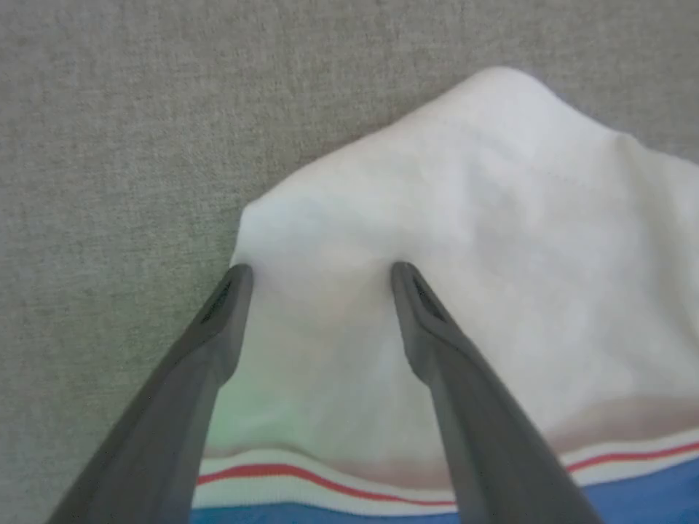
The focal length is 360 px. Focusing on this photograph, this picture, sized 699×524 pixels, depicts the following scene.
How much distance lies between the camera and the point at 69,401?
0.286 feet

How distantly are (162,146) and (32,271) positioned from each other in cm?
4.8

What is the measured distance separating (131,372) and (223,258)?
3.9cm

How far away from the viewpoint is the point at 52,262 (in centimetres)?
8.1

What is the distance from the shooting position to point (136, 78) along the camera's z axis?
76 mm

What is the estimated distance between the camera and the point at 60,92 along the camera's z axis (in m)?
0.07

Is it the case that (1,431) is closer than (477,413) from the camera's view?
No

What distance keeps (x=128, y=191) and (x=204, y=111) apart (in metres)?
0.03

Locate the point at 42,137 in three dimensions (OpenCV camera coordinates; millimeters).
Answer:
(-75, -31, 76)

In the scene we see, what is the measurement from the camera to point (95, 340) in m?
0.09

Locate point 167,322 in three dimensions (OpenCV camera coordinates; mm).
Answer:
(-46, 15, 86)

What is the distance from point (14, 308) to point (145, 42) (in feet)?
0.25

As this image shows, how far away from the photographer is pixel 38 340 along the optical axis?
3.30 inches

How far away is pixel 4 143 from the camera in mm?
75

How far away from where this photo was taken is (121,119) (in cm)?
7.7

